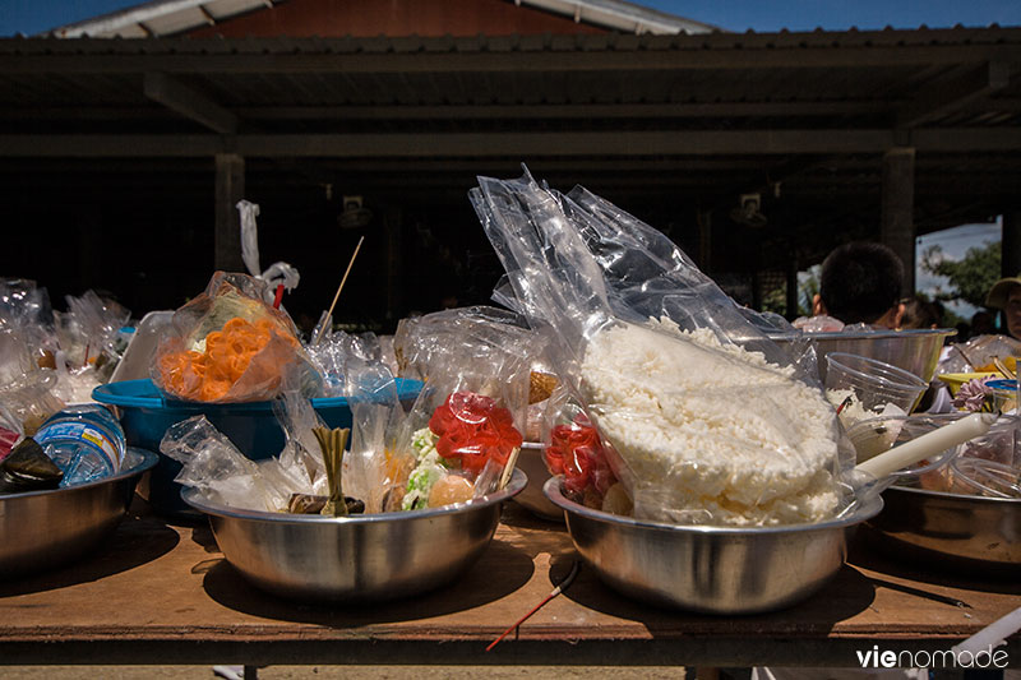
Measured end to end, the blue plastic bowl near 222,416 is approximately 28.8 cm.
